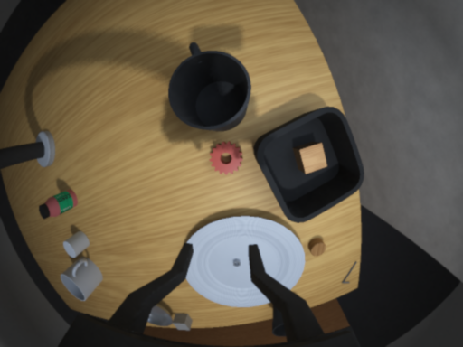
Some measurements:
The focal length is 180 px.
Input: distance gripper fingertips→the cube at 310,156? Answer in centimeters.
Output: Approximately 17.7 cm
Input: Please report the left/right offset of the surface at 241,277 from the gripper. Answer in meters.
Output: 0.027 m right
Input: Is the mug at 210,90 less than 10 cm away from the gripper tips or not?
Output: No
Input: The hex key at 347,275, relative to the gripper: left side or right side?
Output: Right
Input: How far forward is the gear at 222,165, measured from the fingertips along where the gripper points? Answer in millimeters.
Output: Approximately 143 mm
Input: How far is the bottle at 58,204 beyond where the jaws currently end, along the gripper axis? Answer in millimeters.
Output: Approximately 117 mm
